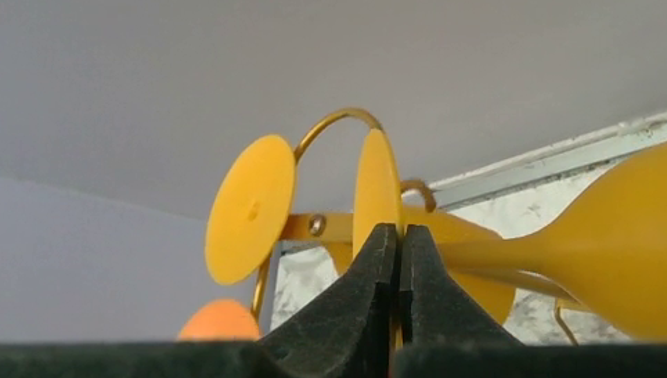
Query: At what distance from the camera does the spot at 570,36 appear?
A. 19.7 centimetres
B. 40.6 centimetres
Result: B
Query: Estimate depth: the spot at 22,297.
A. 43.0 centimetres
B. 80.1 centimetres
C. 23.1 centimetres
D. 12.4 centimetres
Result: B
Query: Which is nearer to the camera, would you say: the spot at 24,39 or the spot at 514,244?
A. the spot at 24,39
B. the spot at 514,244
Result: B
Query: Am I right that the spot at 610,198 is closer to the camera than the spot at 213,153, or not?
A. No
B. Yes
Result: B
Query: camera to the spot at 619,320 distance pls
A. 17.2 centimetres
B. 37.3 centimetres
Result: A
